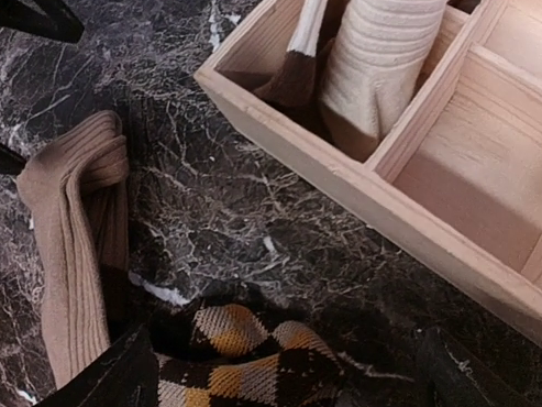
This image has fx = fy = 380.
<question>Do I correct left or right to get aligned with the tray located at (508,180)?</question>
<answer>Pretty sure it's right.</answer>
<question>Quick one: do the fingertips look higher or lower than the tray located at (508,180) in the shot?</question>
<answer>In the shot, the fingertips appear lower than the tray located at (508,180).</answer>
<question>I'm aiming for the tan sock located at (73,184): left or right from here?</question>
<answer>Confirmed: left.</answer>
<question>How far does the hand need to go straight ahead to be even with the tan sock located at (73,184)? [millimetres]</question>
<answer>Approximately 84 millimetres.</answer>
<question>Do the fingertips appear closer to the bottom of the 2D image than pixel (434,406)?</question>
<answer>No.</answer>
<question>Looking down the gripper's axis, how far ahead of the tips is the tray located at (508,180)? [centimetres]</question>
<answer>About 7.0 centimetres along the axis.</answer>
